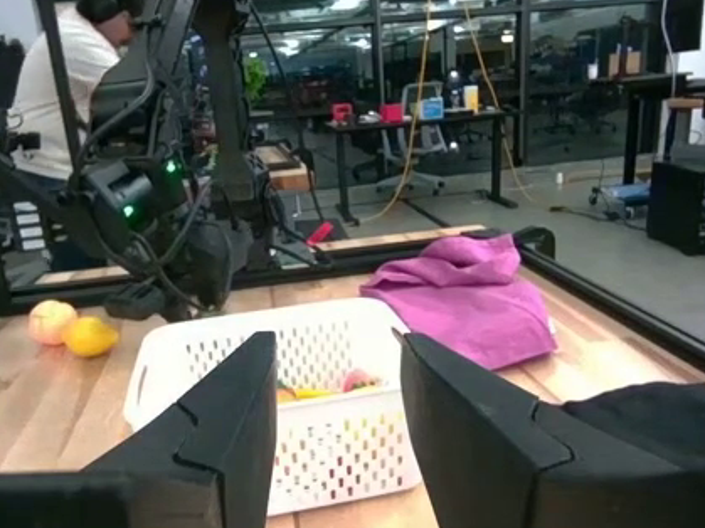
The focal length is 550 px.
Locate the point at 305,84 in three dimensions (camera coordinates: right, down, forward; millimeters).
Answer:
(-340, -1265, 3849)

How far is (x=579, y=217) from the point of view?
13.720 feet

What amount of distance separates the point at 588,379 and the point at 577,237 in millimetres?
3511

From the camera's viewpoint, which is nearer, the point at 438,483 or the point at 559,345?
the point at 438,483

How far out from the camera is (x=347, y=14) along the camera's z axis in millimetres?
3852

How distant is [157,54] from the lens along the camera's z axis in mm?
499

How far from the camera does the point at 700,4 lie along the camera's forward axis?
11.790ft

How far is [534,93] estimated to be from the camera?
428.5 centimetres

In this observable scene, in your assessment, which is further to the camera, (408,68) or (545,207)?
(545,207)

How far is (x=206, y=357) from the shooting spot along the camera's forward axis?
1.449 feet

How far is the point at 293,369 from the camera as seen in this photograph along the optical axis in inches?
18.22

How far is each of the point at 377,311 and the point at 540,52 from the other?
14.138 feet

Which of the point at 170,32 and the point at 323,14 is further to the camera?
the point at 323,14

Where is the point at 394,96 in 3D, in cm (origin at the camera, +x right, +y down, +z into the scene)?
(29.7, -122.6, 405.5)

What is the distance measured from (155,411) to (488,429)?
33.4 centimetres

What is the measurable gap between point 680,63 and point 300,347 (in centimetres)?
428.0

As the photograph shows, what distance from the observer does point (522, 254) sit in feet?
2.61

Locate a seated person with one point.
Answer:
(76, 71)
